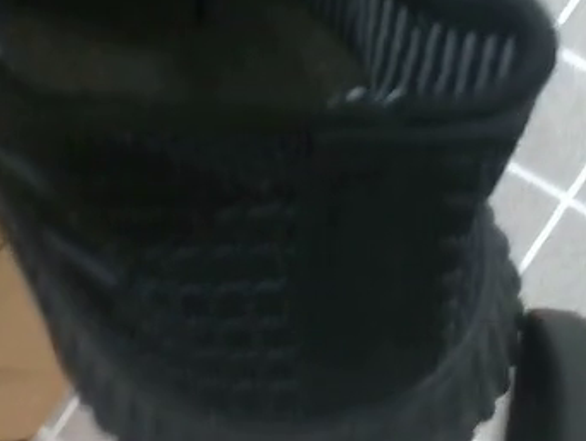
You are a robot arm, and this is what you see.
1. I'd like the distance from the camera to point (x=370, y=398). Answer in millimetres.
169
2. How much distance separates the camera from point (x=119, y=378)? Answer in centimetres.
17.7
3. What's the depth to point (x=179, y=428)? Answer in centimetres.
17.4
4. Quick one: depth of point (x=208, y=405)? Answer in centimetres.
17.0
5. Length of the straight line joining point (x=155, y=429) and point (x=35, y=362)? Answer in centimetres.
20.3
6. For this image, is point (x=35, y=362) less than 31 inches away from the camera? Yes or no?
yes
